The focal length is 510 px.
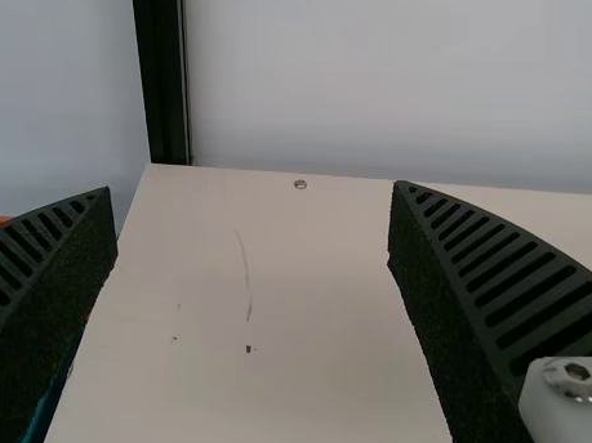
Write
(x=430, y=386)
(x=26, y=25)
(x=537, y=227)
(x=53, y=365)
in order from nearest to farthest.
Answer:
(x=53, y=365), (x=430, y=386), (x=26, y=25), (x=537, y=227)

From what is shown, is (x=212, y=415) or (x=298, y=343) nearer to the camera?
(x=212, y=415)

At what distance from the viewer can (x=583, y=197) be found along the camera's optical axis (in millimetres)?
574

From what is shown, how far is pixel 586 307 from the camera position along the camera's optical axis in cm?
8.6

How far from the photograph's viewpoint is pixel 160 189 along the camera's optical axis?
51.3cm

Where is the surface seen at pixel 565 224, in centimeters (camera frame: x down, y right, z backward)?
(0.3, 28.5, -53.5)

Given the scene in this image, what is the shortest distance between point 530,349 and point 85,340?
14.60 inches

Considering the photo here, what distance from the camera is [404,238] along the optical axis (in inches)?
4.87

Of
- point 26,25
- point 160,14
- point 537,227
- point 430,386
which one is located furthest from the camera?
point 537,227

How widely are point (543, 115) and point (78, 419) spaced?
537 mm

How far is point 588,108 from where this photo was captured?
21.67 inches

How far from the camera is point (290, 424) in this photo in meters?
0.36

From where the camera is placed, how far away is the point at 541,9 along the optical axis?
47.4 cm

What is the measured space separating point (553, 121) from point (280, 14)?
0.33m

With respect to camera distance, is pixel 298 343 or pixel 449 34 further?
pixel 449 34

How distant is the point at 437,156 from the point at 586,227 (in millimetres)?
173

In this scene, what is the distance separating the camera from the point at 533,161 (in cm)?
60.1

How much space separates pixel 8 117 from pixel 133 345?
1.116 feet

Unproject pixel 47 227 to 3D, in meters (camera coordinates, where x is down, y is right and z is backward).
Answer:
(0.001, -0.055, -0.110)

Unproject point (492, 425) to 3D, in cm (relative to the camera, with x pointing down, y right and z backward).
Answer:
(3.1, 3.0, -7.9)

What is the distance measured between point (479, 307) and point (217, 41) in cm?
46.2

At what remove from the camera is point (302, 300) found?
43.3cm
